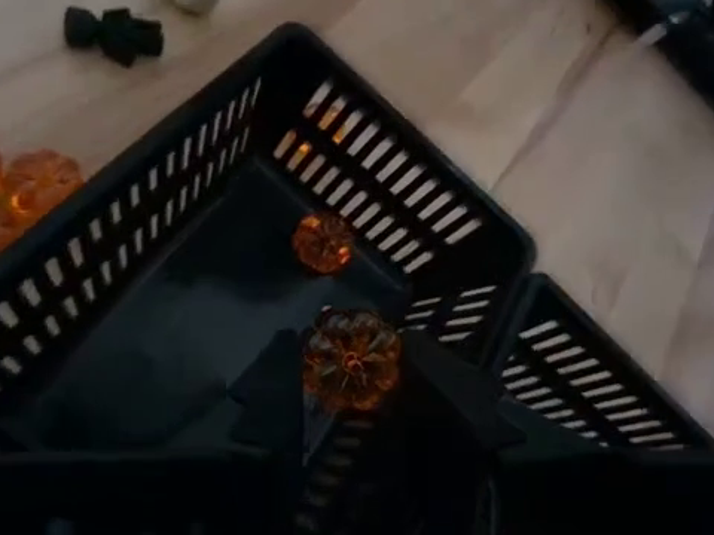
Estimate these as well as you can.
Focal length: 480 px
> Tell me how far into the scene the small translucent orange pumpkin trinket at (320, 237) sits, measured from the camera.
It's roughly 18.5 centimetres from the lens.
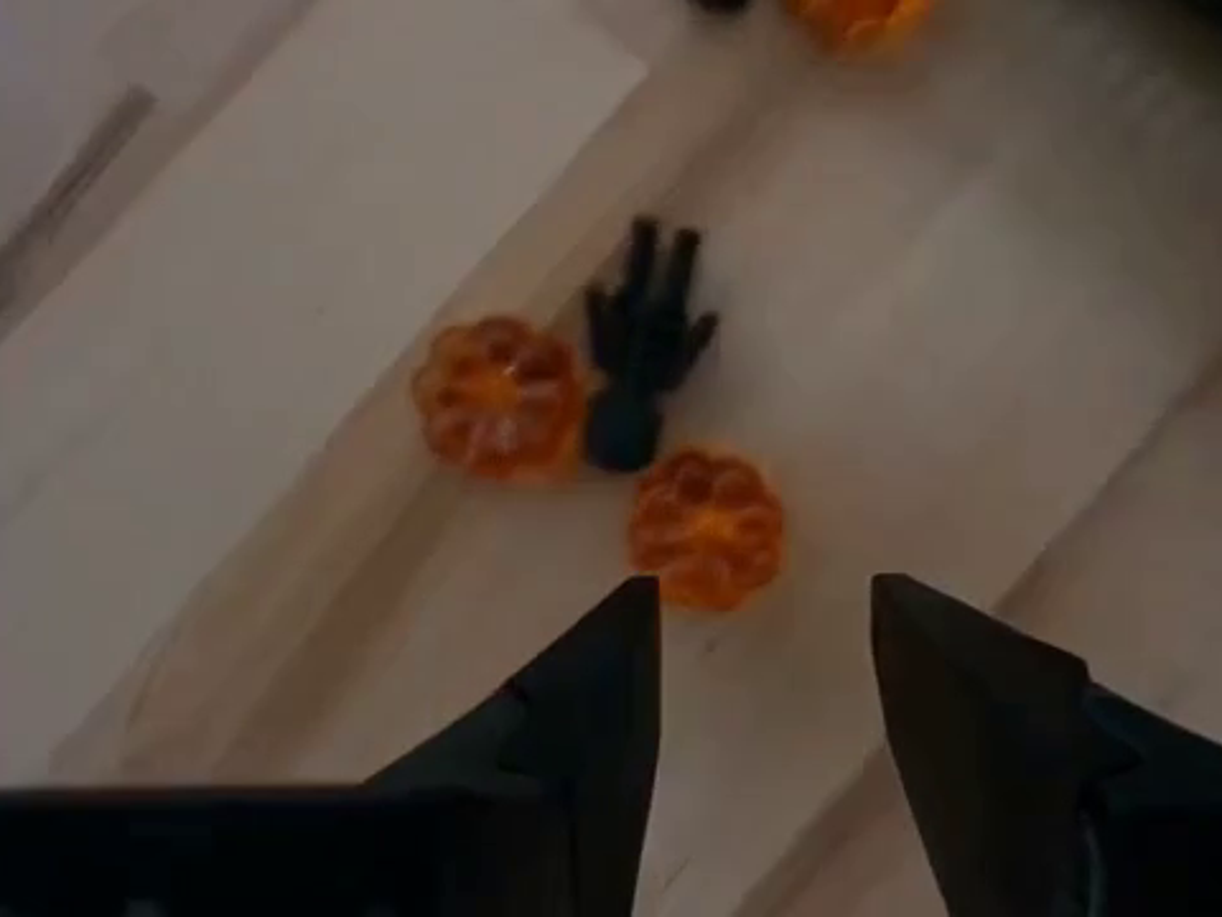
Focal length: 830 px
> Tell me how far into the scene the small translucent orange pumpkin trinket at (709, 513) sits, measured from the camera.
It's roughly 11.8 centimetres from the lens.
